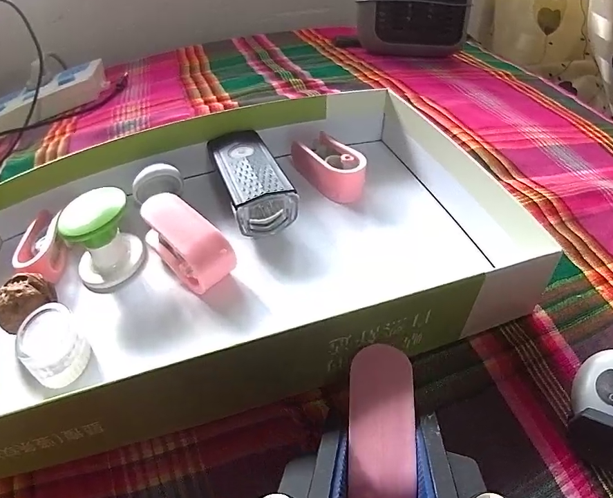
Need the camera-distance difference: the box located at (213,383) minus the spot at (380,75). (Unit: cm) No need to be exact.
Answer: -24 cm.
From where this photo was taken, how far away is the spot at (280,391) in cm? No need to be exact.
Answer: Its depth is about 13 cm.
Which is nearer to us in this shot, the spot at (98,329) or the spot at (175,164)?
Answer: Should be the spot at (98,329).
